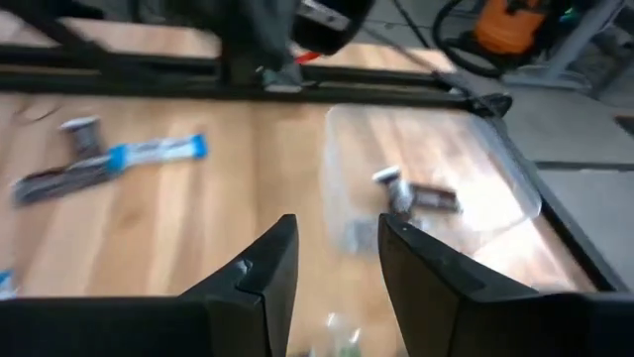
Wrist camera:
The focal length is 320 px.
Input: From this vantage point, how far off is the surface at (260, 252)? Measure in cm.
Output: 7.5 cm
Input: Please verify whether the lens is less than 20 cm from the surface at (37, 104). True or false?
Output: false
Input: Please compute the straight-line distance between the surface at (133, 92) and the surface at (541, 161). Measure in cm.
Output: 213.1 cm
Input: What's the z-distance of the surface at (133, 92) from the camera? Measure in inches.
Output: 15.8 in
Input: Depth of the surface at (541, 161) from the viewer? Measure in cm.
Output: 186.4 cm
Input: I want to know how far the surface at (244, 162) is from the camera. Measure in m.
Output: 0.370 m
